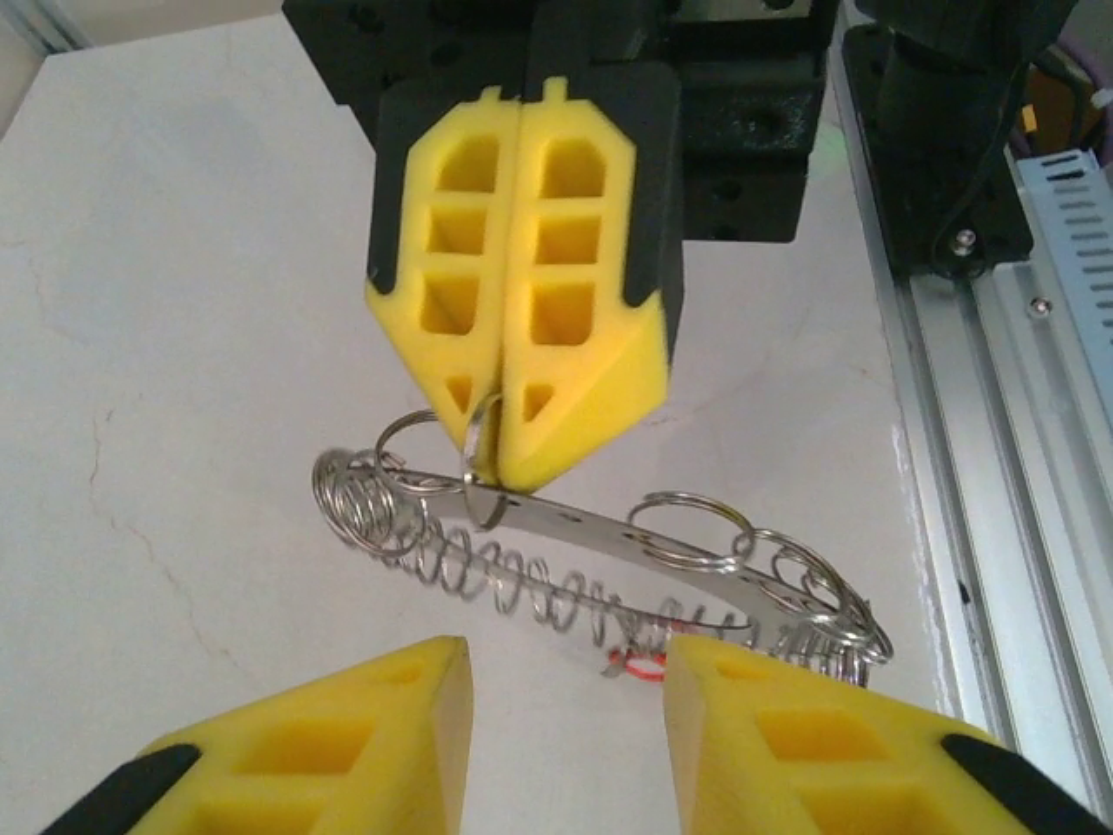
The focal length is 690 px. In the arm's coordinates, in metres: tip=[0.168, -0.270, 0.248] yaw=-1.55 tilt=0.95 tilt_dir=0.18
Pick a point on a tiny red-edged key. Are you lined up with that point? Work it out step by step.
Tiny red-edged key: pixel (642, 661)
Going straight down, the gripper lands at: (684, 743)
Gap right in the picture ~ -0.016 m
Gap up in the picture ~ 0.033 m
Picture right, in the arm's axes = (cos(yaw), sin(yaw)) = (cos(-1.55), sin(-1.55)) = (0.021, -1.000)
Picture up, in the arm's axes = (-sin(yaw), cos(yaw)) = (1.000, 0.021)
Move = gap right * picture right + gap up * picture up = -0.016 * (0.021, -1.000) + 0.033 * (1.000, 0.021) = (0.033, 0.017) m
New position = tip + move = (0.168, -0.270) + (0.033, 0.017) = (0.201, -0.253) m
Distance to move = sqrt(0.033**2 + 0.017**2) = 0.037 m
Lined up (within 0.02 m)? 0.037 >= 0.02, so no
